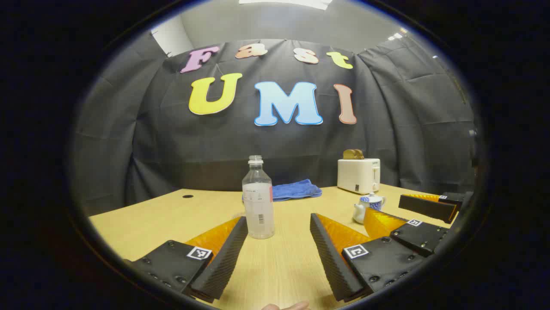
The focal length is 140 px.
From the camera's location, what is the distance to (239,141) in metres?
0.706

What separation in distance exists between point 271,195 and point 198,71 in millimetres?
1090

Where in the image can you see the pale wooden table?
[142, 224]

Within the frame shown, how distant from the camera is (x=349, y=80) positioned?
0.761m

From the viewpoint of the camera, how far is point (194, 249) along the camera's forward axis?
63 mm

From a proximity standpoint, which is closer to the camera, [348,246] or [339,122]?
[348,246]

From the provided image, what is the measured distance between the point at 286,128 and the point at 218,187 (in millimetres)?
525

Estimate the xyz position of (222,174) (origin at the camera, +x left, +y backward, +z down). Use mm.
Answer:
(284, -699, 104)

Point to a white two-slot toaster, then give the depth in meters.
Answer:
(359, 174), 0.508 meters

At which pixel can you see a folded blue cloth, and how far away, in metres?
(296, 189), 0.616 metres

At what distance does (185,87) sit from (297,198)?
3.524ft

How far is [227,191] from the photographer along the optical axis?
0.702 metres

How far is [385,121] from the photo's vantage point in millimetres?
740

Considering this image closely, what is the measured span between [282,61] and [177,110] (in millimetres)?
811

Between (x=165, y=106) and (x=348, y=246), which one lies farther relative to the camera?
(x=165, y=106)

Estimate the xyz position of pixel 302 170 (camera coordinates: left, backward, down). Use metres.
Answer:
(-0.146, -0.722, 0.079)

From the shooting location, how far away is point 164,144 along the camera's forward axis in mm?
680

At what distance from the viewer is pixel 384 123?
0.740m

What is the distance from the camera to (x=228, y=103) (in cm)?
71.1
